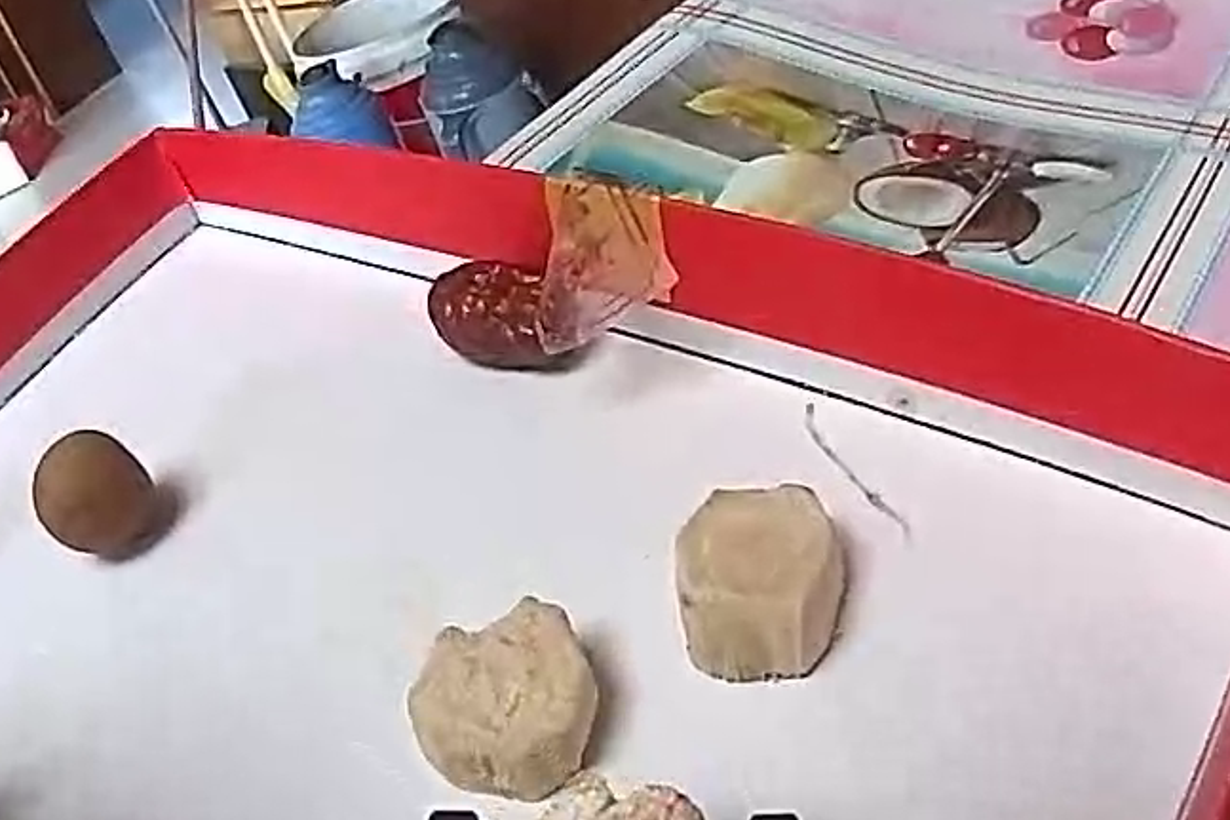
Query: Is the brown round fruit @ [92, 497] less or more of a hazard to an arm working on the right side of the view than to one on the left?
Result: Less
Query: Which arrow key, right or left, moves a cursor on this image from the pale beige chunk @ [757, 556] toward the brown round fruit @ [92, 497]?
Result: Left
